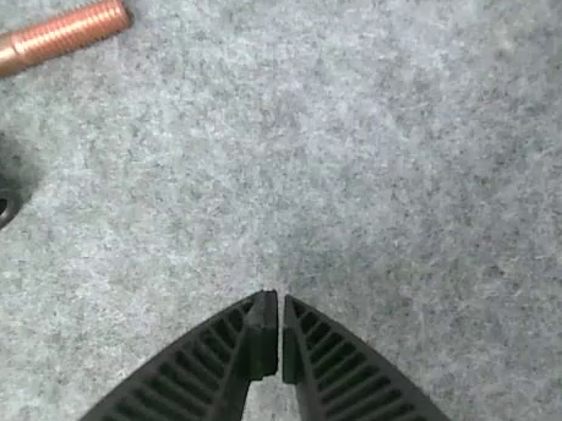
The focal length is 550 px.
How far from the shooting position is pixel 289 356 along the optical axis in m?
0.117

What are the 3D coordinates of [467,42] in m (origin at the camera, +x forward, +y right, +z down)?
(0.140, 0.047, -0.042)

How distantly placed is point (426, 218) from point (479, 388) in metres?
0.042

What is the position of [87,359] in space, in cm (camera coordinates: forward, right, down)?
(14.4, -4.9, 3.8)

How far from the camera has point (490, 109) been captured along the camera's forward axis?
0.137 m

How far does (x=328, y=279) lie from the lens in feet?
0.452

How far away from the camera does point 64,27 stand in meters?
0.145

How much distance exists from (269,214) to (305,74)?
38 millimetres

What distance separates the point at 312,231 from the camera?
14.0cm

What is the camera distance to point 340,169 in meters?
0.140

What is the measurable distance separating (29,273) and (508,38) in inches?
5.37

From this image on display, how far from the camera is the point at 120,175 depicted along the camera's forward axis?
0.484 ft

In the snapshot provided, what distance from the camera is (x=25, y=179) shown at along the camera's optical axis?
15.1 cm

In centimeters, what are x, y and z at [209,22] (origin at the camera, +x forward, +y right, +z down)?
(14.9, -1.9, -5.0)

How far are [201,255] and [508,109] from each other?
85mm

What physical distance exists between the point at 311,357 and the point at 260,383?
3.4 cm

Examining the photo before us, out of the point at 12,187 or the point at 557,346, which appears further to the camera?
the point at 12,187

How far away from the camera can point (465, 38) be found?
140 mm

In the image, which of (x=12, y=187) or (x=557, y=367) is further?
(x=12, y=187)

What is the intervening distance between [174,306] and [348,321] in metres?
0.044
